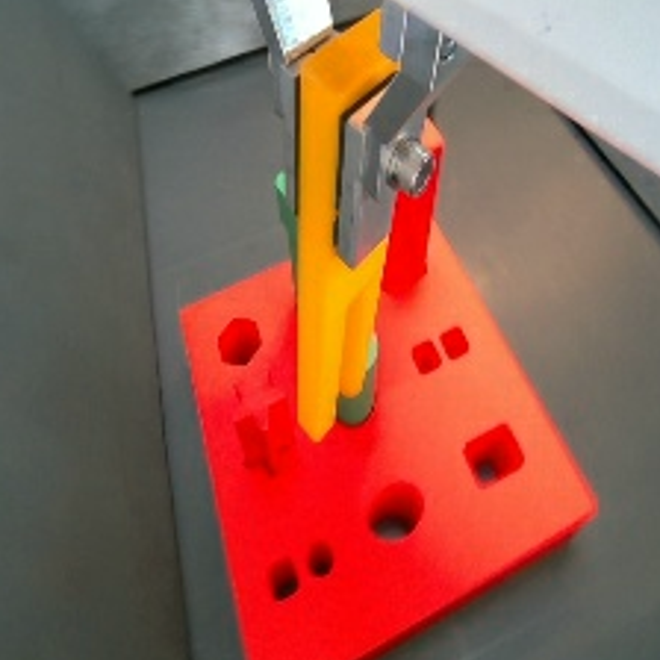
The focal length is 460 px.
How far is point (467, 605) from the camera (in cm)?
31.5
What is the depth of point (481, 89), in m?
0.575
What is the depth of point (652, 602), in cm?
30.8
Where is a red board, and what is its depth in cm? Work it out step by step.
Location: (340, 549)
Edge pixels: (219, 516), (509, 353)
Size in pixels = √((509 - 219)² + (516 - 353)²) = 333 px
True size ≈ 22.8 cm
Distance from the camera = focal length · true size / size in pixels = 460 · 22.8 / 333 = 31.5 cm
